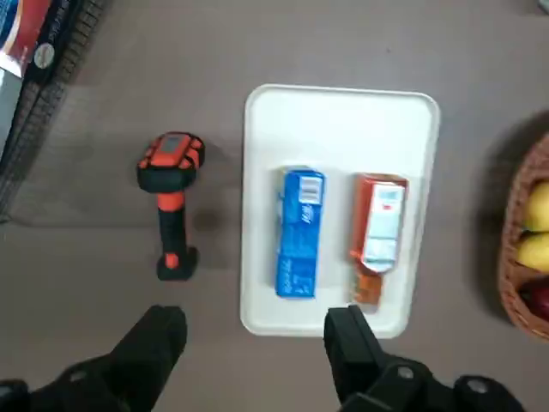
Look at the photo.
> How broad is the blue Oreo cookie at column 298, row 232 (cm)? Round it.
5 cm
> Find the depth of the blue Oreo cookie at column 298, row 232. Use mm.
442 mm
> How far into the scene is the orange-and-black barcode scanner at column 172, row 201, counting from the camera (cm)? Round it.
40 cm
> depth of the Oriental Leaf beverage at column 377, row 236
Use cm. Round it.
44 cm
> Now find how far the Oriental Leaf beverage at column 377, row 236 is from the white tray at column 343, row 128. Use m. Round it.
0.16 m
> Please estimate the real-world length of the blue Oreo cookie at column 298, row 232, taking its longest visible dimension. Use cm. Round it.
18 cm
